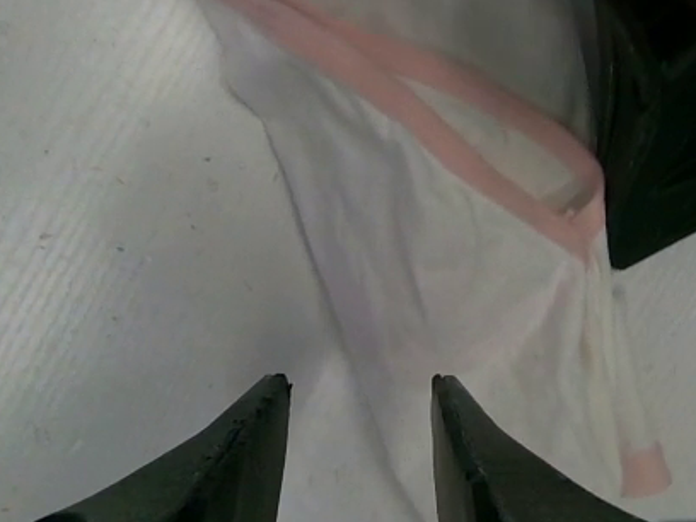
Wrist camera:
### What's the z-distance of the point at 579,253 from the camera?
Somewhere near 18 cm.

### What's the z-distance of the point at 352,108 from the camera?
Somewhere near 17 cm.

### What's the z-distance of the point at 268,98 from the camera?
Somewhere near 17 cm.

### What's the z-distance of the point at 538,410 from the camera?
Somewhere near 20 cm.

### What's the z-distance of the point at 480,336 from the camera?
Somewhere near 19 cm.

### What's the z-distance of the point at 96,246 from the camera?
Somewhere near 18 cm.

